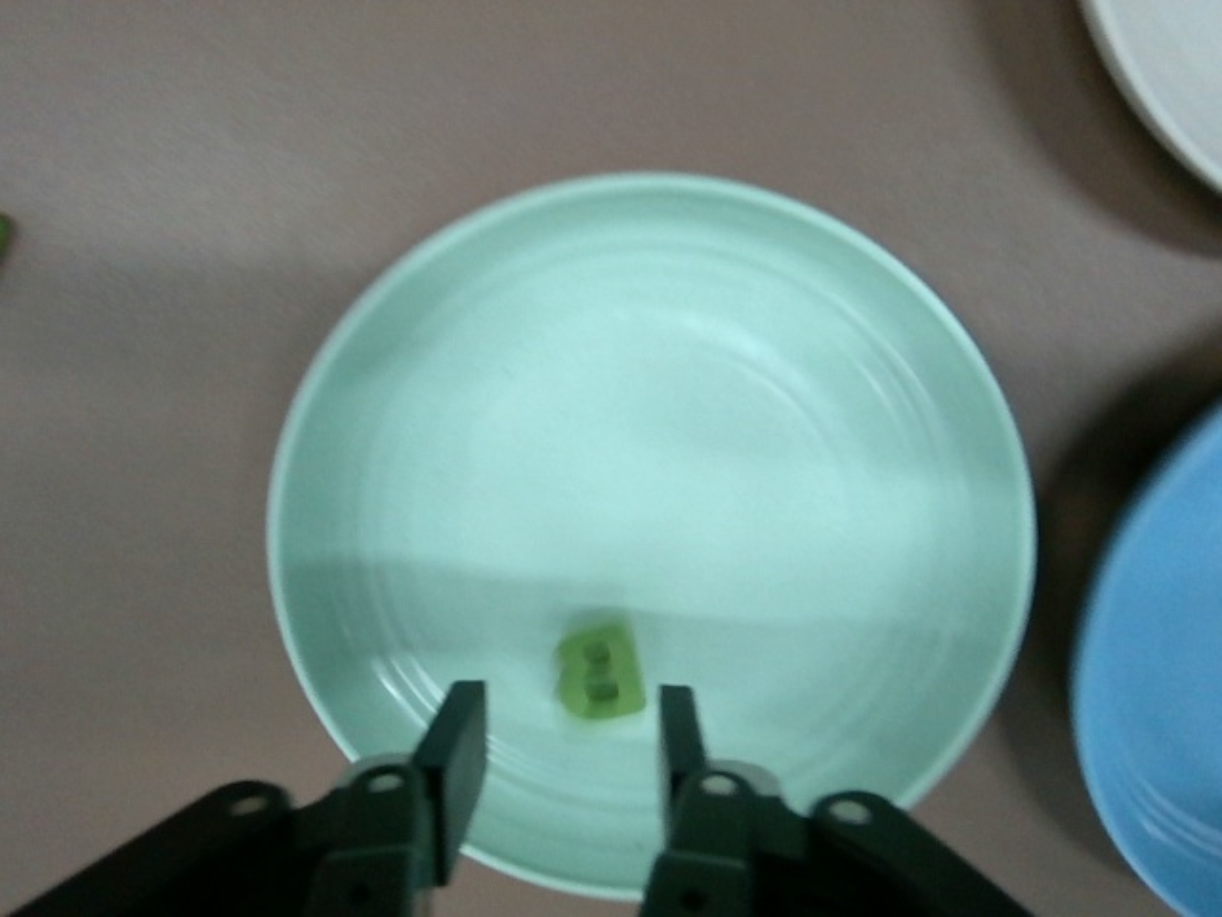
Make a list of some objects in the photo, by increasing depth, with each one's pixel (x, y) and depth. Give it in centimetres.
mint green plate: [585, 447], 20.9 cm
blue plate: [1148, 671], 21.0 cm
green block: [600, 679], 21.4 cm

